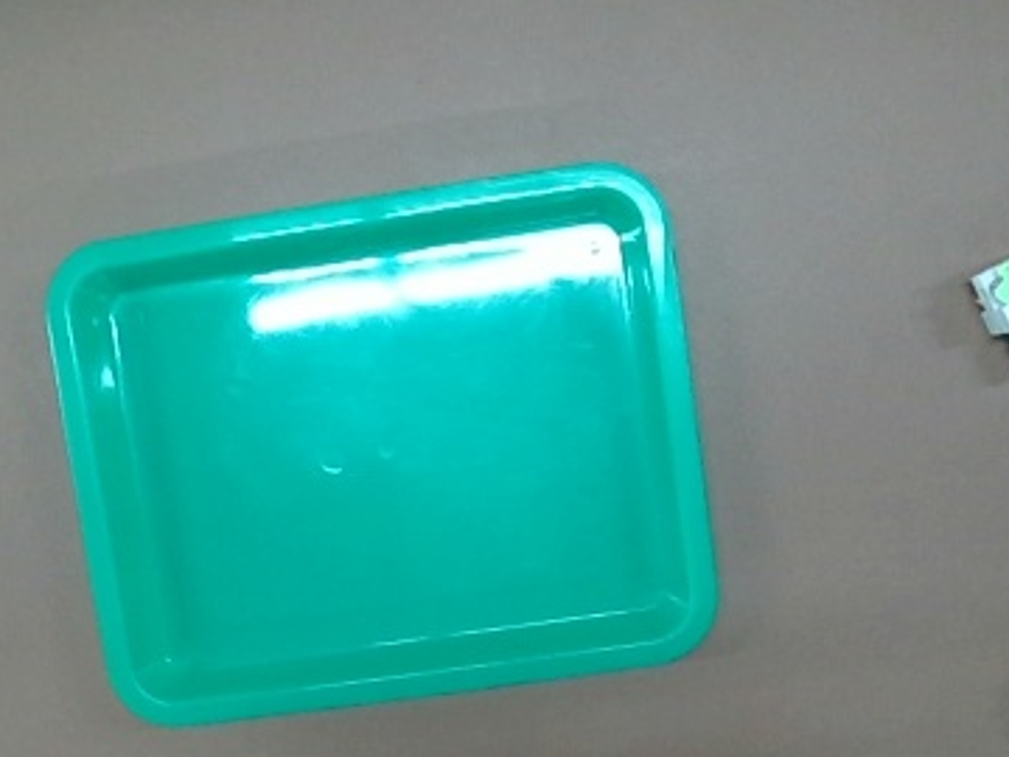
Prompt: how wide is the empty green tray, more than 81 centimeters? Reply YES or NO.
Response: NO.

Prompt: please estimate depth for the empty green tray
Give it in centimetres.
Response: ~59.7 centimeters.

